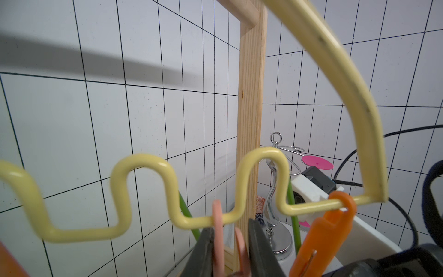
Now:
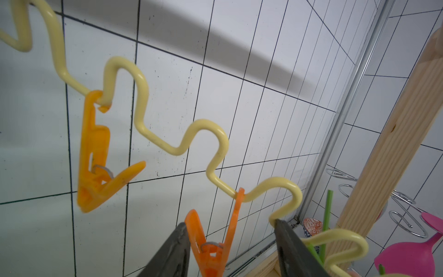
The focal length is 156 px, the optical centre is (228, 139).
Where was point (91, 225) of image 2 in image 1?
out of view
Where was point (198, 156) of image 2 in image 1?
[51, 176]
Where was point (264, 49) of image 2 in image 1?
[104, 47]
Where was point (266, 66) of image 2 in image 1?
[118, 64]
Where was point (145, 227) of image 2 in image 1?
out of view
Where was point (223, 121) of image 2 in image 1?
[77, 130]
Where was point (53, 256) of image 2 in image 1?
out of view
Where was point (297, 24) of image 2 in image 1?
[144, 20]
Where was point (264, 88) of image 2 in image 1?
[127, 87]
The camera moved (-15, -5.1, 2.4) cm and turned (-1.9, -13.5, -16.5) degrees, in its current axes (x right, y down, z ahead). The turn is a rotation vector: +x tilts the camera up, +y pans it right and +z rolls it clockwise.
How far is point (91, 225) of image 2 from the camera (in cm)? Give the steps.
Match in image 1: out of view, so can't triangulate
Estimated depth ≈ 18.9 cm
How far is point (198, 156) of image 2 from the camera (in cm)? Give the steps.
Match in image 1: (51, 176)
Lens distortion: small
With the camera's turn undone = (51, 176) rotated by (1.9, 13.5, 16.5) degrees = (117, 127)
Shift in x = 117 − 198 = -81 px
Pixels from centre = 117 − 228 = -111 px
Depth = (focal length × move right − pixels from centre × move ahead) ÷ shift = (156 × (-15) − (-111) × 2.4) ÷ (-81) = (-2340 − (-266.4)) ÷ (-81) = -2073.6 ÷ (-81) = 25.6 cm
